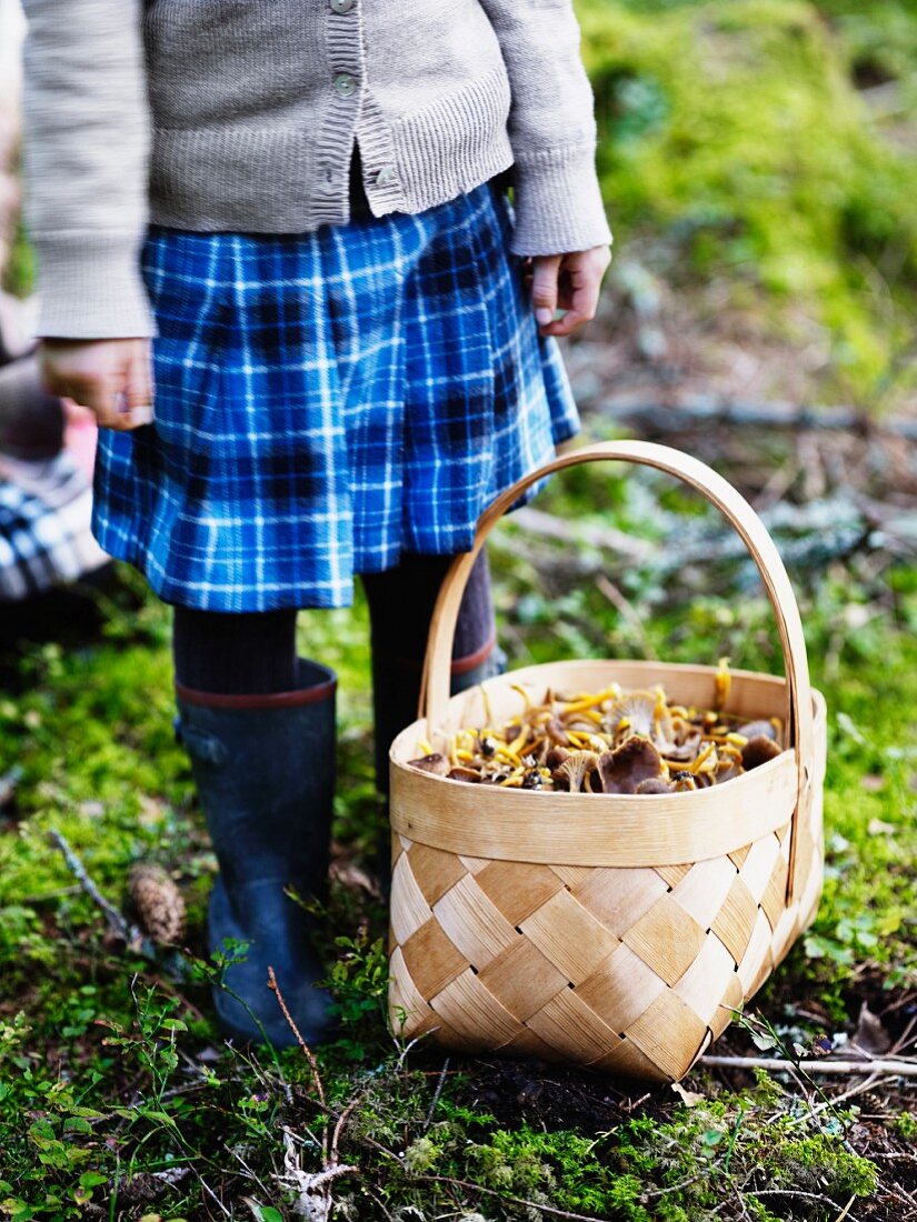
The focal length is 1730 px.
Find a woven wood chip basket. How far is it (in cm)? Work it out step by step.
Position in the image: (604, 867)
Edges: (511, 1052), (756, 514)
Size in pixels = sqrt((756 - 511)**2 + (1052 - 514)**2) = 591 px
Real size ~ 36.5 cm
Distance from the camera = focal length * real size / size in pixels = 1730 * 36.5 / 591 = 106.8 cm
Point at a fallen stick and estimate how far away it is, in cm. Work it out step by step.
Position in the image: (98, 895)
Edges: (50, 831), (147, 952)
Size in pixels = sqrt((147 - 50)**2 + (952 - 831)**2) = 155 px
Real size ~ 11.6 cm
Distance from the camera = focal length * real size / size in pixels = 1730 * 11.6 / 155 = 129.5 cm
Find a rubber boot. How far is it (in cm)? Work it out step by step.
Position in the image: (268, 844)
Edges: (260, 698), (276, 1047)
Size in pixels = sqrt((276 - 260)**2 + (1047 - 698)**2) = 349 px
Real size ~ 24.5 cm
Distance from the camera = focal length * real size / size in pixels = 1730 * 24.5 / 349 = 121.4 cm
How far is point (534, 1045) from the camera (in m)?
1.09
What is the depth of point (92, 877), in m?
1.40
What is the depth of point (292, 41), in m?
1.03
